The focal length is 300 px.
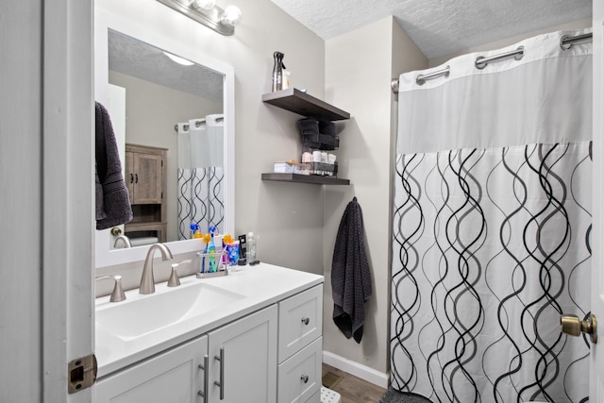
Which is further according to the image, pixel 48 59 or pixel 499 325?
pixel 499 325

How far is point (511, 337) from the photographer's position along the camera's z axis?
61.9 inches

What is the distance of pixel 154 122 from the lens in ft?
4.22

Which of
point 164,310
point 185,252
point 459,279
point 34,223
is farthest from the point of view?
point 459,279

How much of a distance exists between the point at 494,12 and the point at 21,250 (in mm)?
2437

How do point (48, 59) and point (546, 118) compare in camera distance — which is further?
point (546, 118)

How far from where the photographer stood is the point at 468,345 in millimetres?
1682

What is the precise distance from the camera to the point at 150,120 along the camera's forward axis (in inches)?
50.2

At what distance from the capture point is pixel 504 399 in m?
1.59

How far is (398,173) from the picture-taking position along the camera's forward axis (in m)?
1.94

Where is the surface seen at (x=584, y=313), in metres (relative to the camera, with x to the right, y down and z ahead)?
(1.31, 0.52, 1.41)

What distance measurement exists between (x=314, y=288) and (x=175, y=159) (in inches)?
33.3

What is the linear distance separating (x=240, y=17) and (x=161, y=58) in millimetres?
445

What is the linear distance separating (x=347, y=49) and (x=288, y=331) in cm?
186

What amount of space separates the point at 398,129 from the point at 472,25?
847mm

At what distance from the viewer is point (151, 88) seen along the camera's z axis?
1271 millimetres

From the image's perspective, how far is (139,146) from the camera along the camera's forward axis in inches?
49.0

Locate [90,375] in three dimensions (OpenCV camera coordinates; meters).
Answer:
(-0.33, 0.27, 0.47)

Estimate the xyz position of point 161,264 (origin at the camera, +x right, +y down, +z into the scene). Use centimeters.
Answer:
(-60, 27, 130)

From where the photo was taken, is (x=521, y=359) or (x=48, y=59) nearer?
(x=48, y=59)

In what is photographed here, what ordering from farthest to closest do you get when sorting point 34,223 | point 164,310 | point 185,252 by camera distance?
point 185,252 > point 164,310 > point 34,223

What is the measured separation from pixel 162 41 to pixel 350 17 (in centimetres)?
122

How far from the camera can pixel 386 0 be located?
1.77 m
